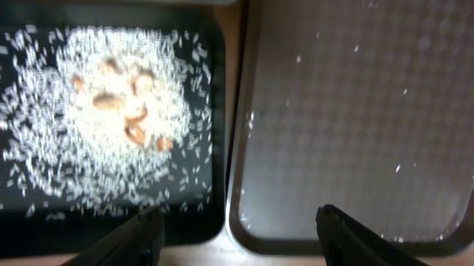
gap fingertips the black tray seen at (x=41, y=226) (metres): 0.222
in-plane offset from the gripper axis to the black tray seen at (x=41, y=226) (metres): 0.179 left, 0.099 down
